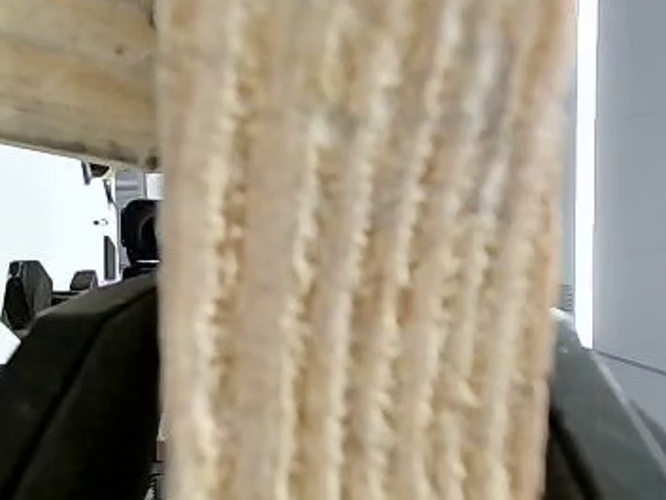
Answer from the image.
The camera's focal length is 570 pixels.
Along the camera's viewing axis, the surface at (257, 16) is 58 mm out.
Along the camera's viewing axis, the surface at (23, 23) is 83 mm out.
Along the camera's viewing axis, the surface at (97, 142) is 93 mm out.
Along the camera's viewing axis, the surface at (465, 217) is 62 mm out.
